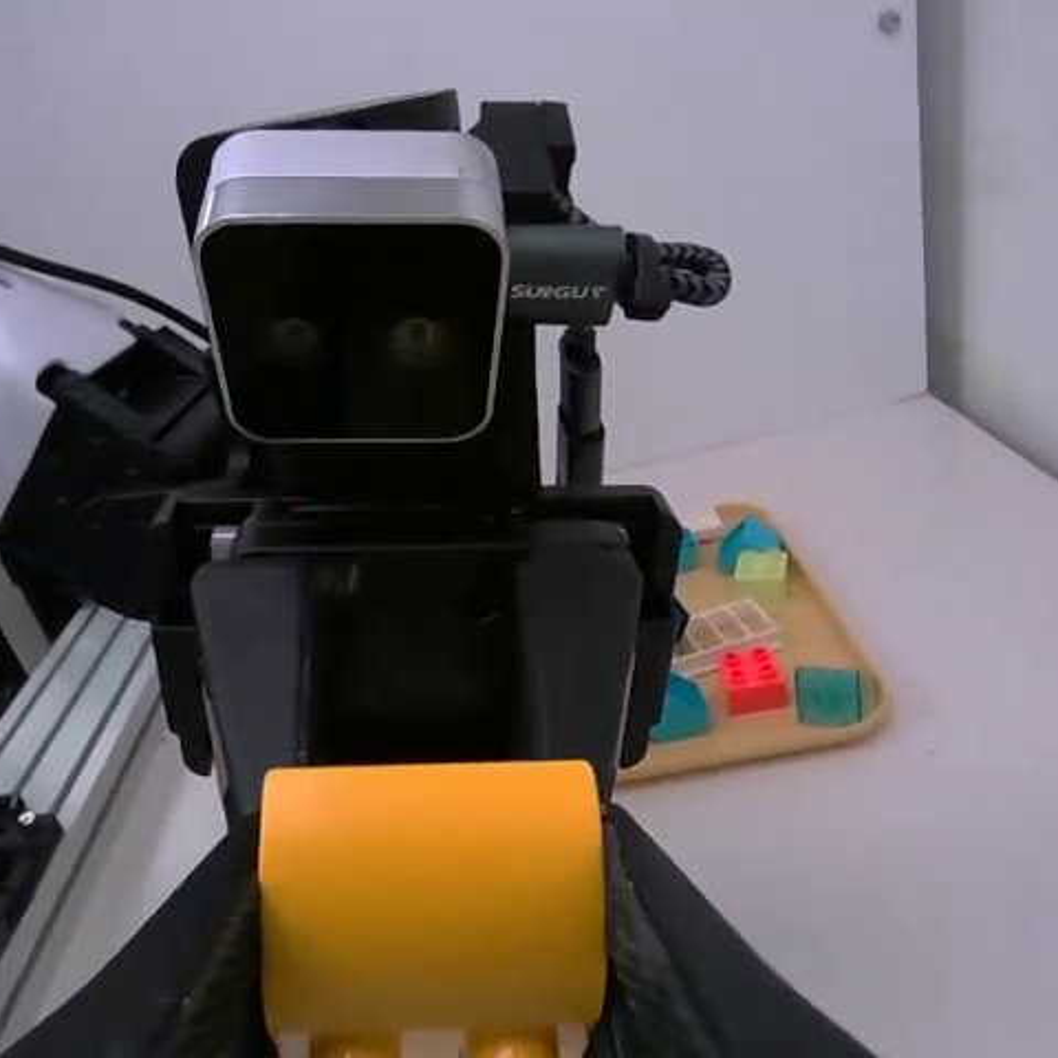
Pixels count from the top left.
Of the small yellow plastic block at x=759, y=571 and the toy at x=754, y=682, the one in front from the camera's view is the toy.
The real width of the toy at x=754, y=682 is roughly 3.3 cm.
